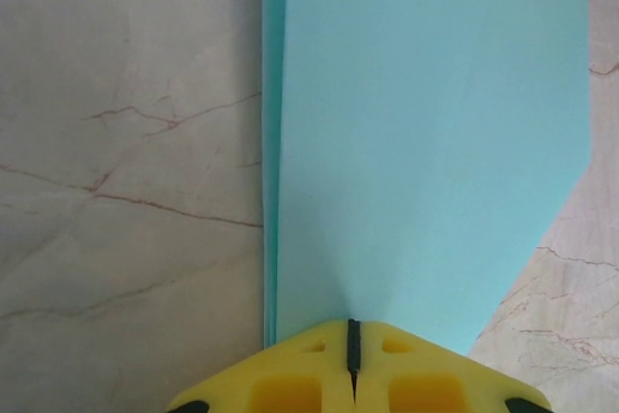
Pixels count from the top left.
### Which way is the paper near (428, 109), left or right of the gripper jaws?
It's right for the paper near (428, 109).

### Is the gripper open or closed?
Closed, or nearly so

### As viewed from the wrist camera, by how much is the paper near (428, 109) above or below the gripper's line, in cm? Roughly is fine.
4 centimeters up in the wrist view.

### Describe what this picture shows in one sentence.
A yellow gripper is at the edge of a folded light-blue sheet that lies on a pale, marble-patterned surface with reddish veins.

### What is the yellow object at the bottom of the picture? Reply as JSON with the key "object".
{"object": "gripper"}

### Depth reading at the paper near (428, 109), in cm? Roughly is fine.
10 centimeters or so.

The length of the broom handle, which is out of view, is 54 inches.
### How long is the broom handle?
The broom handle is 54 inches long.

